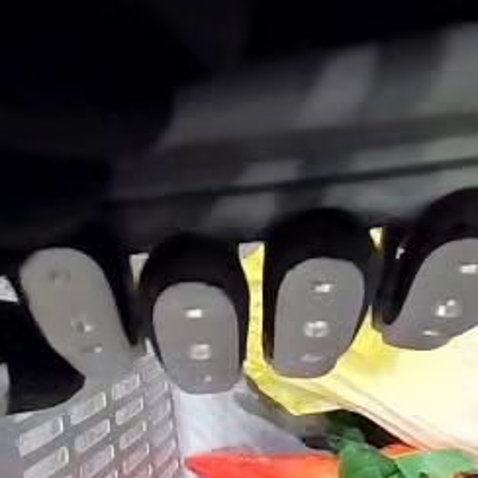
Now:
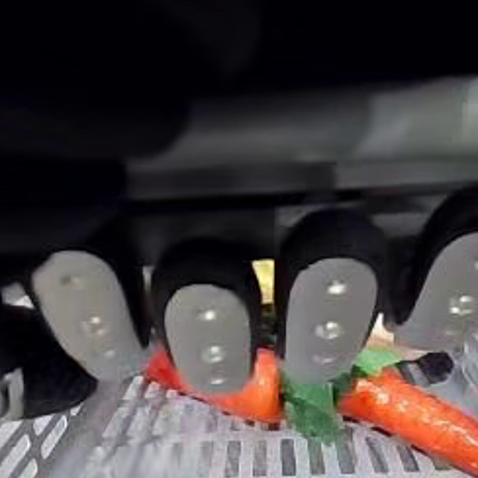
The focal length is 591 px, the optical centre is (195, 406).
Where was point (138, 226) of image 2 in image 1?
on the gripper
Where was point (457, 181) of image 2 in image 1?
on the gripper
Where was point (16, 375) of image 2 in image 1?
on the gripper
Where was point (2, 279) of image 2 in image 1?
on the gripper
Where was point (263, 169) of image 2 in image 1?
on the gripper
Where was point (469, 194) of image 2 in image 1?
on the gripper
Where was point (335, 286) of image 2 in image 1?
on the gripper
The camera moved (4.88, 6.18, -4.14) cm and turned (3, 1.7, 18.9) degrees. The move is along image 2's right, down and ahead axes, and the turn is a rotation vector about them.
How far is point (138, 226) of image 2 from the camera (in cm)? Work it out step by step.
Same point in image 1: it moves with the camera, so can't triangulate
Depth by eye ≈ 8.0 cm
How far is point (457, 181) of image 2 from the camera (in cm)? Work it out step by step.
Same point in image 1: it moves with the camera, so can't triangulate
Depth by eye ≈ 6.8 cm
